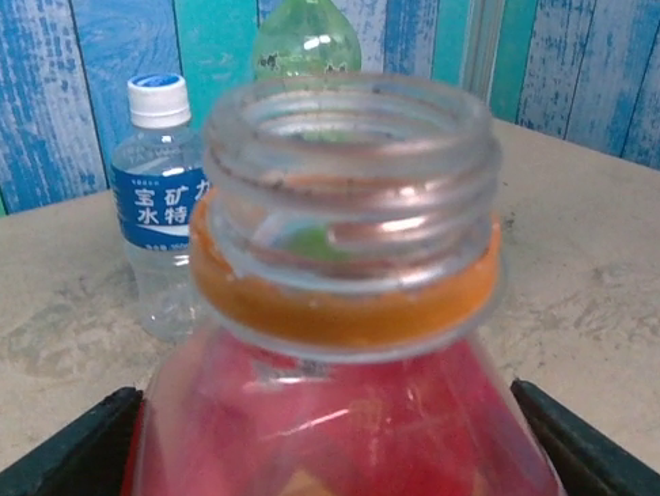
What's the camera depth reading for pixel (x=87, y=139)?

50.5 cm

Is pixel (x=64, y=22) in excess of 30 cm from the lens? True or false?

True

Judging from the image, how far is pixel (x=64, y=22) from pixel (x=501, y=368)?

45.3 cm

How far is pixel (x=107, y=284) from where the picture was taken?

38.6 cm

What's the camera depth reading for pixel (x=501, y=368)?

32.5 cm

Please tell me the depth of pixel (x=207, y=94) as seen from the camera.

56.4 cm

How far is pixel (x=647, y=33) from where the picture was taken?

61.5 cm

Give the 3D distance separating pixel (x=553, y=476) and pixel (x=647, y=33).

69.7 cm

